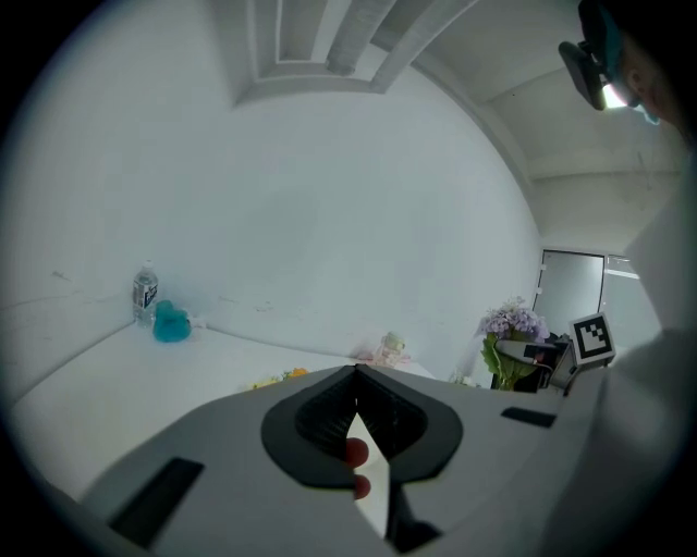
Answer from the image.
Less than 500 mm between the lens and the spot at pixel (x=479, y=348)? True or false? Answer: false
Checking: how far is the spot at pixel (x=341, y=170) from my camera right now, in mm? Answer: 547 mm
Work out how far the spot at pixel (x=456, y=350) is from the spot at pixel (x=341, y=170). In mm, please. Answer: 1245 mm
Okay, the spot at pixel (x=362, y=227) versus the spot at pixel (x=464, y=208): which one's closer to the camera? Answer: the spot at pixel (x=362, y=227)
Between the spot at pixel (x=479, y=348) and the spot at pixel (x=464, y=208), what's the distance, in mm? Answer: 1106 mm
